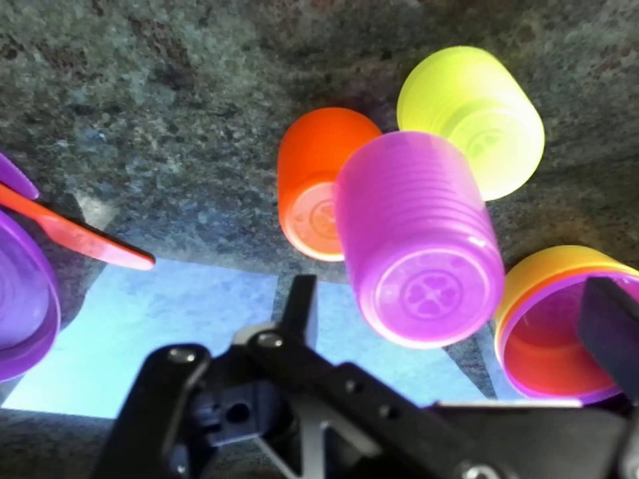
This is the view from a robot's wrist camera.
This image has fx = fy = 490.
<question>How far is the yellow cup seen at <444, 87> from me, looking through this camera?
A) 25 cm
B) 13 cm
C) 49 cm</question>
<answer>A</answer>
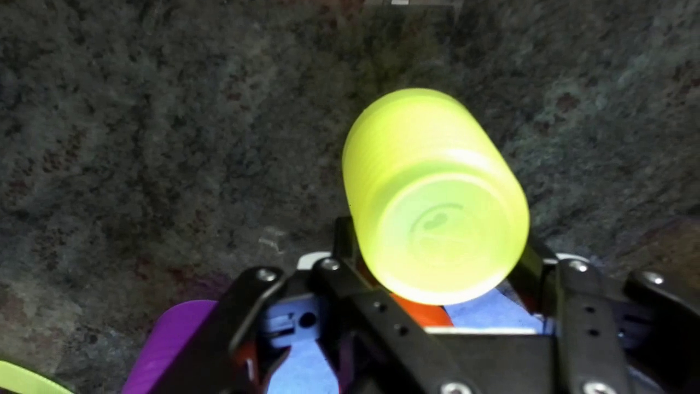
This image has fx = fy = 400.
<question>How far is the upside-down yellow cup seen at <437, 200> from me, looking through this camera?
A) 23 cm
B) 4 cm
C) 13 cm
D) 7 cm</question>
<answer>C</answer>
